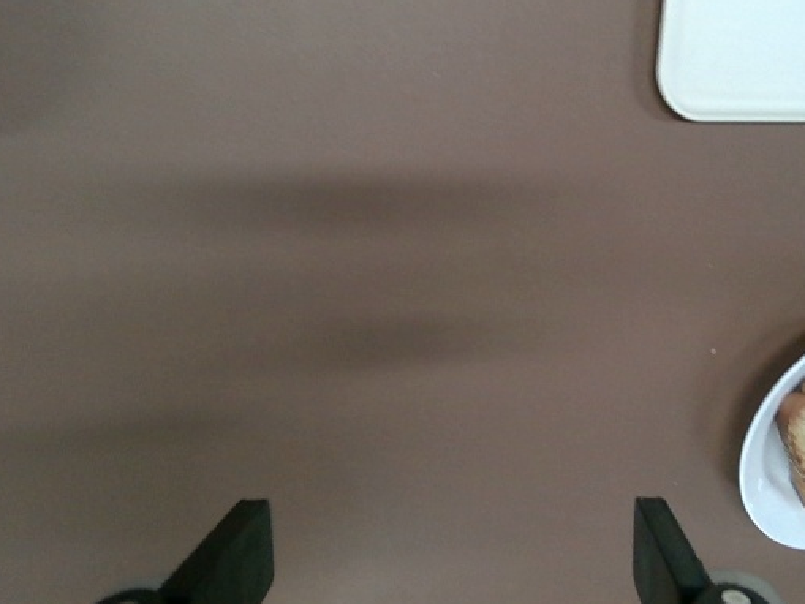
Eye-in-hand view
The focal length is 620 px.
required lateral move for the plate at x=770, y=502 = Right.
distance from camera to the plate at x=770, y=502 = 515 mm.
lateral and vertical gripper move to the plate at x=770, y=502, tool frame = Right by 244 mm, then down by 157 mm.
